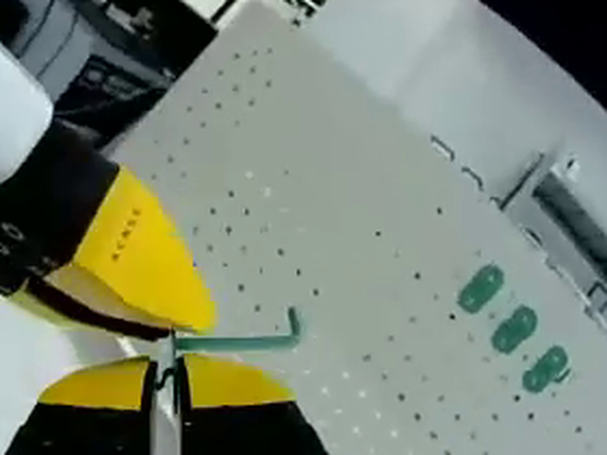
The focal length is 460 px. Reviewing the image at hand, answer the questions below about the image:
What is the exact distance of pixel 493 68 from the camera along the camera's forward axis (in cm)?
265.3

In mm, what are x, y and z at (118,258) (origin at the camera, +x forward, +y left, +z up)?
(90, 38, -7)

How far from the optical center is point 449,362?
1.263 ft

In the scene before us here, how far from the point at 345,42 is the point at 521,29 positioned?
1250mm

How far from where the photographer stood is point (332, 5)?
8.804 ft

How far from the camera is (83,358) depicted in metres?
0.401

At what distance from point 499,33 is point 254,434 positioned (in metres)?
3.163

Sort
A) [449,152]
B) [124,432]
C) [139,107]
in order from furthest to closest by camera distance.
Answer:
[449,152] > [139,107] > [124,432]

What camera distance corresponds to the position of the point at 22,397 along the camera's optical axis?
1.000 feet

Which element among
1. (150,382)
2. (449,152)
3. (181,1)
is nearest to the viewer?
(150,382)

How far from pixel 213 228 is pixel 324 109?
0.159 metres

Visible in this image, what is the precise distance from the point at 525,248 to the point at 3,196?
0.395 metres

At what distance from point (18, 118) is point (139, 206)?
1.30 inches

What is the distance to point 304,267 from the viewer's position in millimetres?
425

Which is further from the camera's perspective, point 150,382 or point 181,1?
point 181,1

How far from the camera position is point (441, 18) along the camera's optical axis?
2528 millimetres

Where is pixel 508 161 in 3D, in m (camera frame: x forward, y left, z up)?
(2.611, -1.282, 0.335)

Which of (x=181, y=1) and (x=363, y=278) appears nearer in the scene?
(x=363, y=278)

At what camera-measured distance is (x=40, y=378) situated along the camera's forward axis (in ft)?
1.103

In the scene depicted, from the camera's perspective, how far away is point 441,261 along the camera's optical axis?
393 millimetres

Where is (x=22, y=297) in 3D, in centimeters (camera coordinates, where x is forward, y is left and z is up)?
(10.4, 7.2, -2.2)

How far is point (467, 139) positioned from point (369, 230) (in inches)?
98.91
